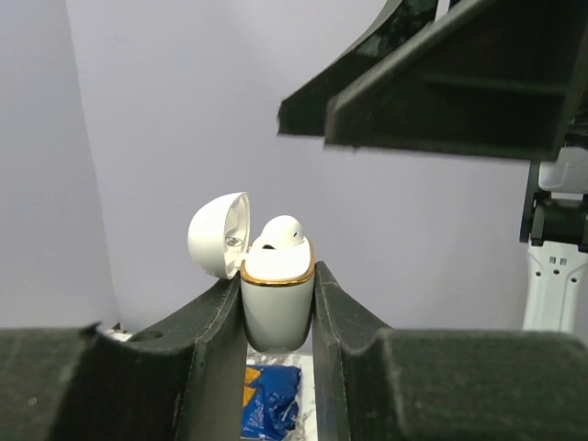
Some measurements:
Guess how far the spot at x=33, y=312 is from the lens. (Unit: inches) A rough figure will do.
26 inches.
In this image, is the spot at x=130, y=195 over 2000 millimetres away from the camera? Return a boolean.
False
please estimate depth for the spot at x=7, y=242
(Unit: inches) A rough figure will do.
24 inches.
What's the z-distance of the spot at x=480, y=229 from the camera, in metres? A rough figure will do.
0.64 metres.
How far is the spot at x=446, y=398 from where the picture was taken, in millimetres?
30 millimetres.
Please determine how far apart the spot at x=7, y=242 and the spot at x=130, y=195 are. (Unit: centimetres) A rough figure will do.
24 centimetres.
